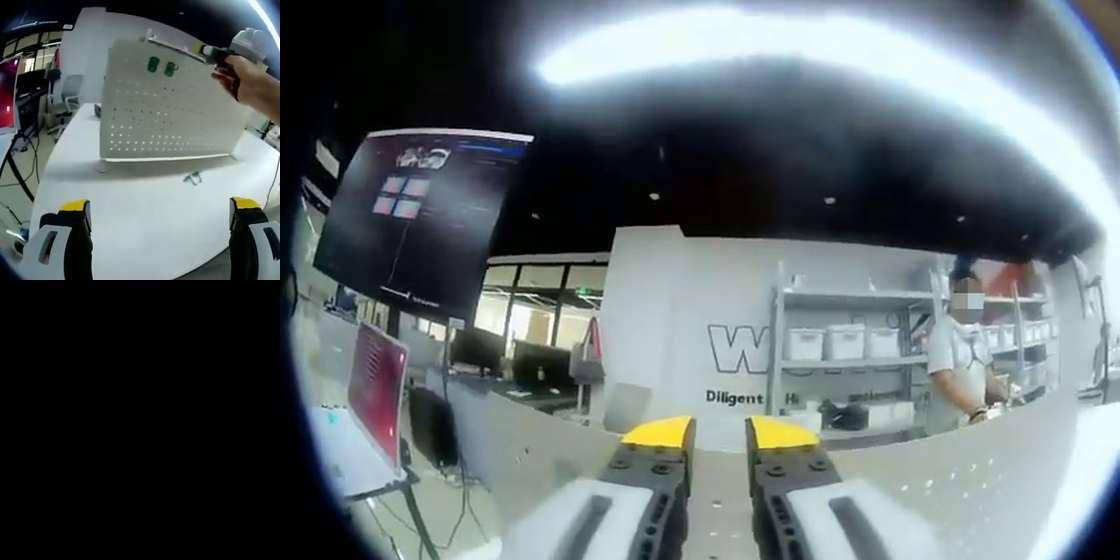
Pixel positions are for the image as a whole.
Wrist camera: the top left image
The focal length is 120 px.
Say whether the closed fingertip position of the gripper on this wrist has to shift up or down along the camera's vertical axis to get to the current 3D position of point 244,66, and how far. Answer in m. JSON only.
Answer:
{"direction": "up", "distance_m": 0.170}

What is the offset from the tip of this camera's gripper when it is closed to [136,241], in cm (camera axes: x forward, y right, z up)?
(7.0, -3.3, -15.4)

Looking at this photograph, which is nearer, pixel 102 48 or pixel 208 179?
pixel 208 179

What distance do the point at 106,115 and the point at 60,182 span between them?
0.233 meters

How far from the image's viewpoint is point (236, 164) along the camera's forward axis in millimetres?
507

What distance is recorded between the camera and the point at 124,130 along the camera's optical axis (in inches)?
14.48

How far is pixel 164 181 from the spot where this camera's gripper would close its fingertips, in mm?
262

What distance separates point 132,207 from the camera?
0.272 meters

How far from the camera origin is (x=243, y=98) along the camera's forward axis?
13.4cm

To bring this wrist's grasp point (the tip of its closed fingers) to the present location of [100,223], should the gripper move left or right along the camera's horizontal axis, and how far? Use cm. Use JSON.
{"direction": "left", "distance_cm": 11.0}

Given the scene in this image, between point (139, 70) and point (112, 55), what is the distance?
8.3cm

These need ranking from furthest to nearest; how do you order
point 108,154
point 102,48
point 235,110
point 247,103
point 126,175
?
point 102,48
point 235,110
point 108,154
point 126,175
point 247,103

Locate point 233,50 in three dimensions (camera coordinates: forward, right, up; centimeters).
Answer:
(12.9, 15.7, 16.5)

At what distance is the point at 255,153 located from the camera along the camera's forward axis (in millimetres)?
702

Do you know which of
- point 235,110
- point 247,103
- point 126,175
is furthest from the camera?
point 235,110

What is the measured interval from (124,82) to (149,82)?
2.66 inches

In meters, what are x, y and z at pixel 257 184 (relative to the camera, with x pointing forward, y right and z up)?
(0.361, 0.556, -0.217)

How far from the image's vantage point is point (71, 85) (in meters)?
1.737

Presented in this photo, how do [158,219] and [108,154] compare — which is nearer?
[158,219]

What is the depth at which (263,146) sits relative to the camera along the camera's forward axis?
932mm

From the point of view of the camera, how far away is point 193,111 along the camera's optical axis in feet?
1.262

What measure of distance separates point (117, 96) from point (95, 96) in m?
2.446

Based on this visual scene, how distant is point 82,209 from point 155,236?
20.9cm

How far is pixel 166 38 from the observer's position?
2.096 m

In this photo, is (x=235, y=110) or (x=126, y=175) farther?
(x=235, y=110)

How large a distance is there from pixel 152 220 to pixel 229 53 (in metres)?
0.387

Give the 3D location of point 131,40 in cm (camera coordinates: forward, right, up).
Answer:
(23.7, -3.3, 25.0)
